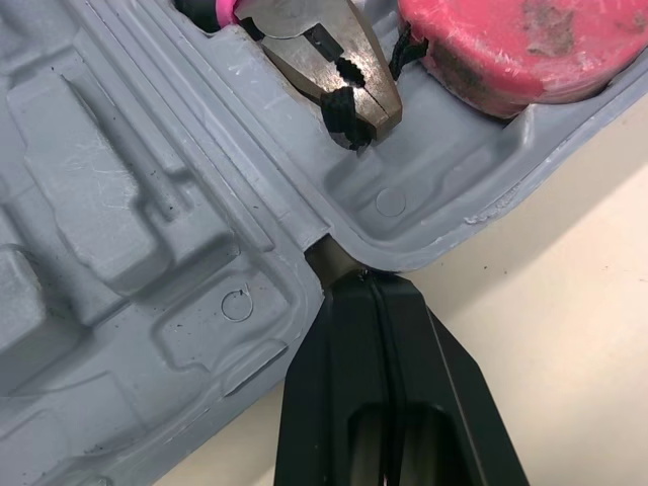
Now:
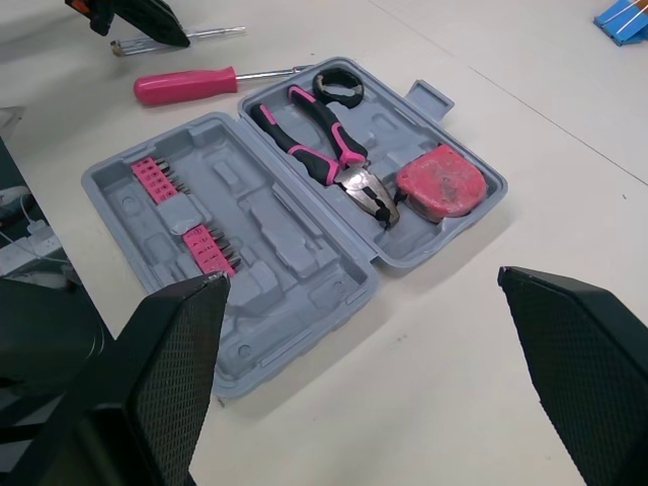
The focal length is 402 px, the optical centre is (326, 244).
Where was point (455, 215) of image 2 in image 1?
[564, 96]
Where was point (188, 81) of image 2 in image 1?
out of view
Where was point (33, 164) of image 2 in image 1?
out of view
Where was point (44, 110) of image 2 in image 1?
out of view
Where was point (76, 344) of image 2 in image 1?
out of view
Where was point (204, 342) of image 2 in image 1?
on the gripper
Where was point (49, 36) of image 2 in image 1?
out of view
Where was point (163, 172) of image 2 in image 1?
out of view
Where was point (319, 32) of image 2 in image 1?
out of view
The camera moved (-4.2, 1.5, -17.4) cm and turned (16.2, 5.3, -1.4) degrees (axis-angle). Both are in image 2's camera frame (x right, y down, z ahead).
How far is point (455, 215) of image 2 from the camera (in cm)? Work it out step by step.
In image 1: (564, 96)
Lens distortion: small
Corrected for the turn = (564, 96) rotated by (-16.2, -5.3, 1.4) degrees = (507, 224)
Disparity in x = 507 - 455 = 52 px
Pixels from centre = 507 - 326 = 181 px
Depth = (focal length * move right - pixels from centre * move ahead) / disparity = (402 * (-4.2) - 181 * (-17.4)) / 52 = (-1688.4 - (-3149.4)) / 52 = 1461 / 52 = 28.1 cm
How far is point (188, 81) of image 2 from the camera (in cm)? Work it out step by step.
In image 1: out of view, so can't triangulate
Depth by eye ≈ 34.7 cm
